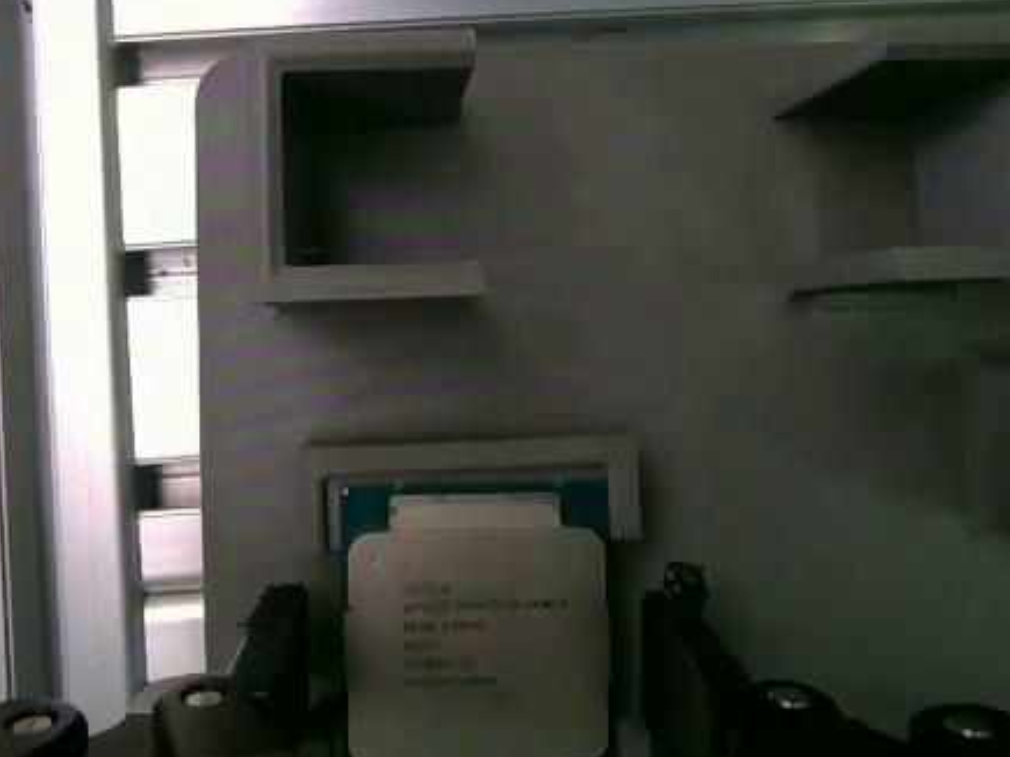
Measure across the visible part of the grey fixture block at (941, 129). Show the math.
Physical size ≈ 3.5 cm
Opposite edges: (936, 45), (952, 279)
Size in pixels = √((952 - 936)² + (279 - 45)²) = 235 px
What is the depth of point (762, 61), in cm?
17.4
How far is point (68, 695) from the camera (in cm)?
16.8
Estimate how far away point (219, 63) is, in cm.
17.0
